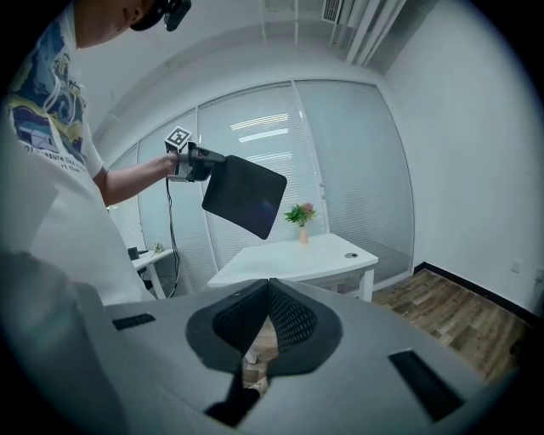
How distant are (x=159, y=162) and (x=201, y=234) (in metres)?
1.055

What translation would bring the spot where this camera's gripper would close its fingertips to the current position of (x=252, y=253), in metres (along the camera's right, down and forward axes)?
(-0.135, 0.227, 0.837)

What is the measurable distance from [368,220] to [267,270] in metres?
1.064

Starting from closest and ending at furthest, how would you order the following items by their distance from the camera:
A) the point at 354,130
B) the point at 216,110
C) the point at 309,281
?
the point at 309,281 → the point at 354,130 → the point at 216,110

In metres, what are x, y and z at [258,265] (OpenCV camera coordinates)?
(-0.073, 0.279, 0.702)

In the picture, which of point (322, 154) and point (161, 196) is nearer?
point (322, 154)

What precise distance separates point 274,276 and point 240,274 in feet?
0.621

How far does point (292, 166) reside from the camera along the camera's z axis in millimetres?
1101

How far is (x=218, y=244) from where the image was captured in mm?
1208

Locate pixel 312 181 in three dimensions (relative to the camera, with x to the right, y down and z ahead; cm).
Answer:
(36.1, -31.3, 109.2)

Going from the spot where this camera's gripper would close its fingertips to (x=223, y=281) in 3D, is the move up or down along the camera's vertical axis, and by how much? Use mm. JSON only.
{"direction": "down", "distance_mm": 266}

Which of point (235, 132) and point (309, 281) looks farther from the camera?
point (235, 132)

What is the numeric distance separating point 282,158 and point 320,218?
2.097 ft

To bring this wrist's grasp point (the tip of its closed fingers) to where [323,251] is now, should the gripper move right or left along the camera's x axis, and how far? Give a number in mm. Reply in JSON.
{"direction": "right", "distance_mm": 315}

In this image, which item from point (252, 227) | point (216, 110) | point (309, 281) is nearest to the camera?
point (252, 227)

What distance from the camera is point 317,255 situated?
68.9 cm

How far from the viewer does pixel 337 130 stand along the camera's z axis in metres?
1.031

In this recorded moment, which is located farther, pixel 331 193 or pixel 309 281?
pixel 331 193

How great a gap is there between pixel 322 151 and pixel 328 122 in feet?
1.101

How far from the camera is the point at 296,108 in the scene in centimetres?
105.8

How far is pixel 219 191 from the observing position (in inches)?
15.12

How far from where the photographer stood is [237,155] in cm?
113.9

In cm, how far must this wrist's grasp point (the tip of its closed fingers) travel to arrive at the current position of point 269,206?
29.6

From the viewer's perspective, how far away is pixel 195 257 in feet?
4.091

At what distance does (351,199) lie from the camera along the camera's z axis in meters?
1.060

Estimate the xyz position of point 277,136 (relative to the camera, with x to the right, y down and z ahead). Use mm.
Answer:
(55, -755, 1095)

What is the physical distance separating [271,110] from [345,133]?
76.7 centimetres
